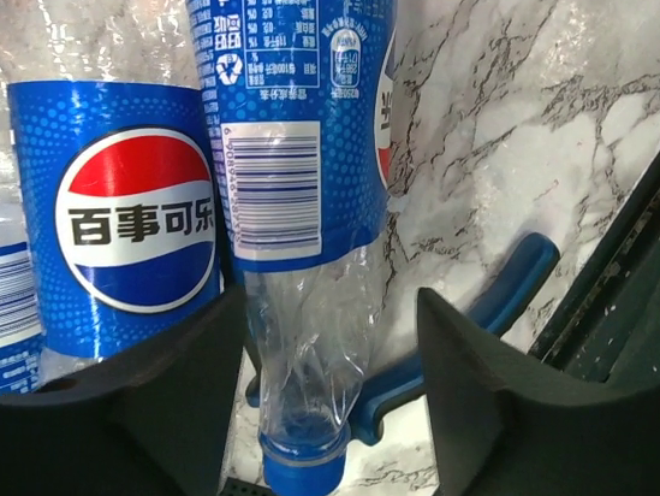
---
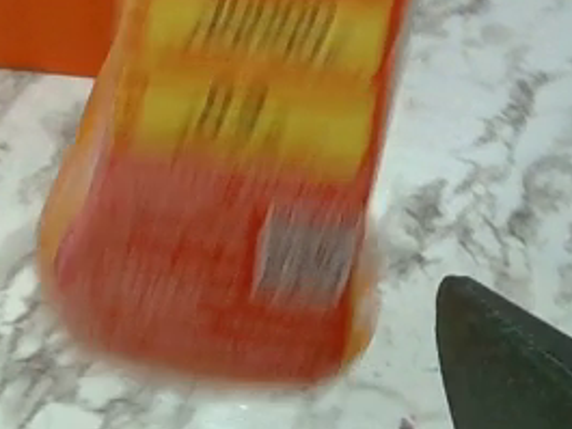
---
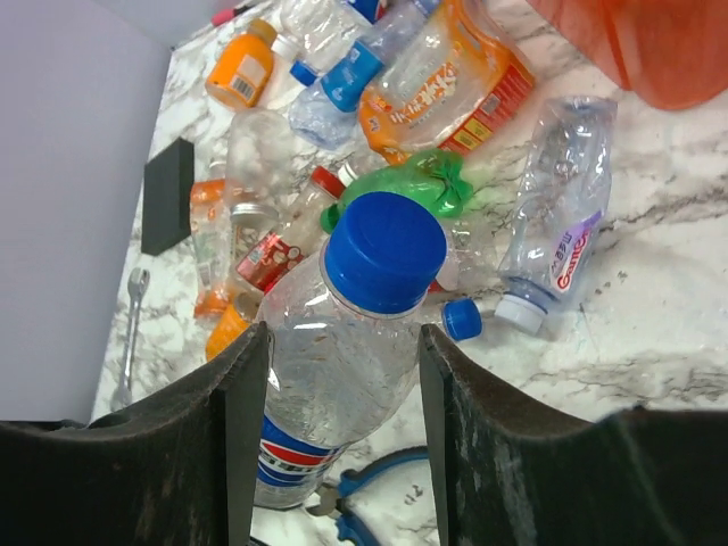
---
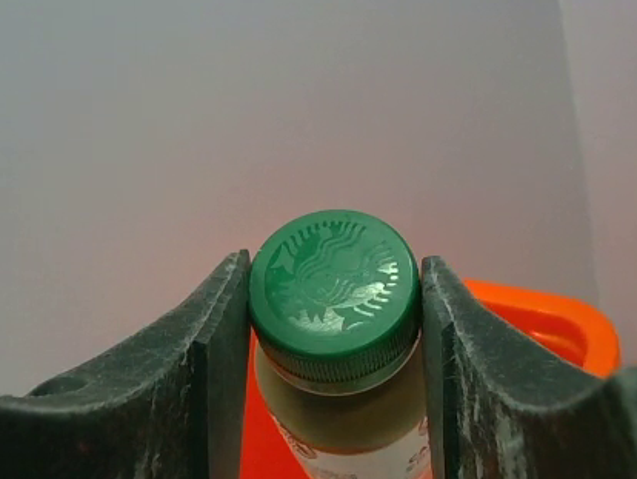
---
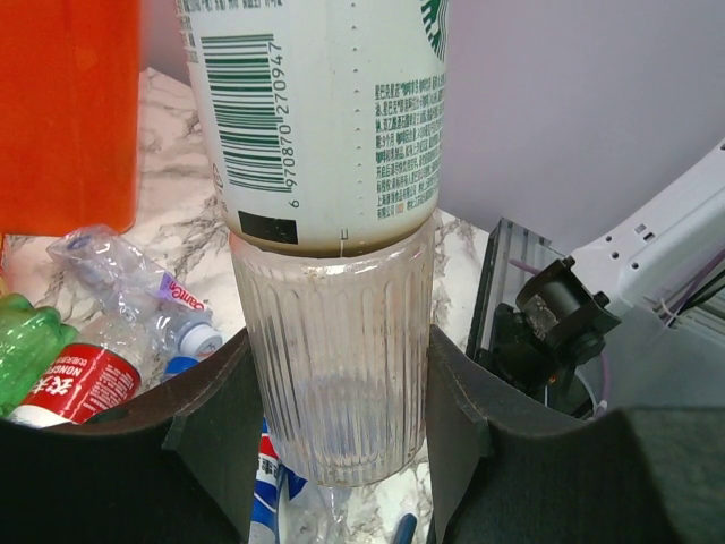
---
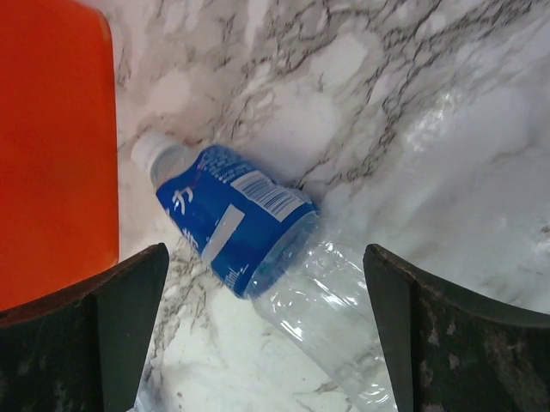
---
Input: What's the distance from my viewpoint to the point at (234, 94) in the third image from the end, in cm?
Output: It's roughly 46.1 centimetres from the lens.
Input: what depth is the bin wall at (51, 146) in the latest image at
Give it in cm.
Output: Roughly 23.1 centimetres.
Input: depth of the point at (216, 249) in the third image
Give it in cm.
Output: Roughly 53.1 centimetres.
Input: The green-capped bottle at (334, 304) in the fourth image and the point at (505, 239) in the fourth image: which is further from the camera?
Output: The point at (505, 239) in the fourth image is further away.
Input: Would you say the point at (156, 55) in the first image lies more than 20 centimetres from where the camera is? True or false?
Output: False.
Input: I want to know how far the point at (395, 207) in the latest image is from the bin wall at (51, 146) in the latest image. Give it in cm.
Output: Approximately 23.0 centimetres.
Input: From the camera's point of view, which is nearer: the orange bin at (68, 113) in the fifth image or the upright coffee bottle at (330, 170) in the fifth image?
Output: The upright coffee bottle is nearer.
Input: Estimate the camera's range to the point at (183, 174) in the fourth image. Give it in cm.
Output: Depth: 47.7 centimetres.
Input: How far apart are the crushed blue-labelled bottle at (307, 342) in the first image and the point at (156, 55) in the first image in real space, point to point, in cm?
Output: It's about 11.0 centimetres.
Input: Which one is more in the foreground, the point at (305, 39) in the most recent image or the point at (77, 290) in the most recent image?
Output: The point at (77, 290) in the most recent image, I think.
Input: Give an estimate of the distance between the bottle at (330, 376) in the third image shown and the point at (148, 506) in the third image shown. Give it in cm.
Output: The distance is about 8.1 centimetres.
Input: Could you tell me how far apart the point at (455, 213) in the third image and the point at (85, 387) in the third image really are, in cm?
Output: Best guess: 69.9 centimetres.
